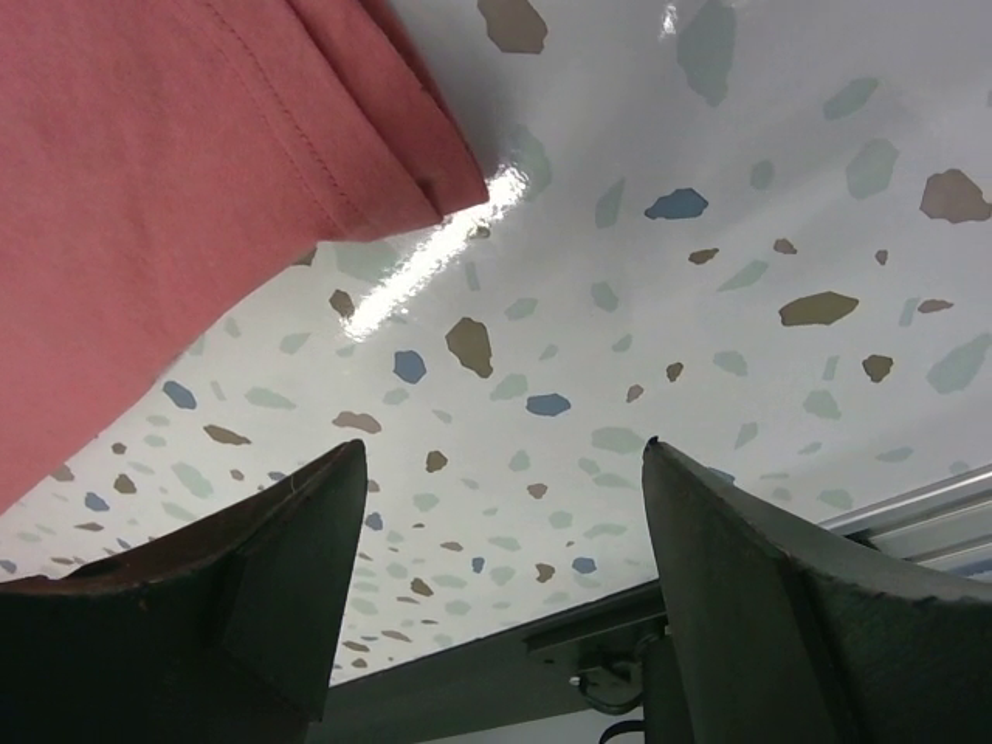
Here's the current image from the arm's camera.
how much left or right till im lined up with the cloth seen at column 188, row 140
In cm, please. From here, 7.7 centimetres to the left.
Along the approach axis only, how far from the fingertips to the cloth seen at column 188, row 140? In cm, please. I'd say 5.8 centimetres.
